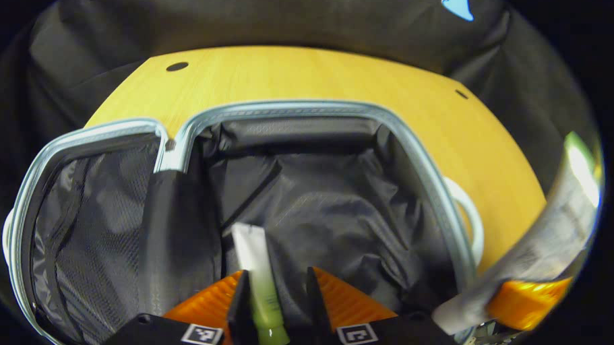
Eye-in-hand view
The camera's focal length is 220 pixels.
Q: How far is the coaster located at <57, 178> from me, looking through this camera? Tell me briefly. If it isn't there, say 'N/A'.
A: N/A
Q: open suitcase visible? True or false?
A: true
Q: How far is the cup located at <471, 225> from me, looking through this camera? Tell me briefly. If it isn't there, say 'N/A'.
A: N/A
